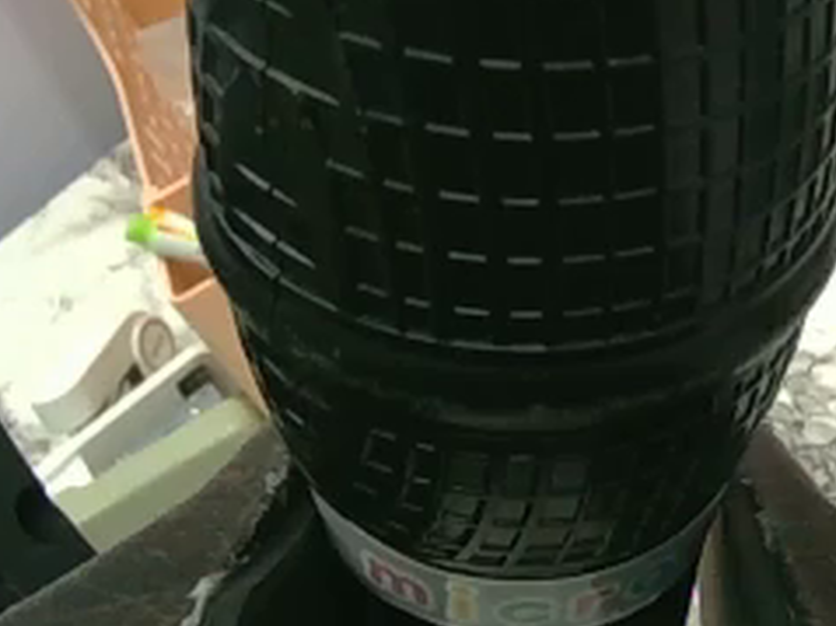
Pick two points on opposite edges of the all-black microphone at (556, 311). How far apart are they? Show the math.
True span ≈ 3.7 cm
Opposite edges: (239, 311), (802, 311)
Span in the image = 802 - 239 = 563 px
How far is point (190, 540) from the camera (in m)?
0.103
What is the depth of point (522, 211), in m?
0.077
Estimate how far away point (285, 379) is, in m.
0.091
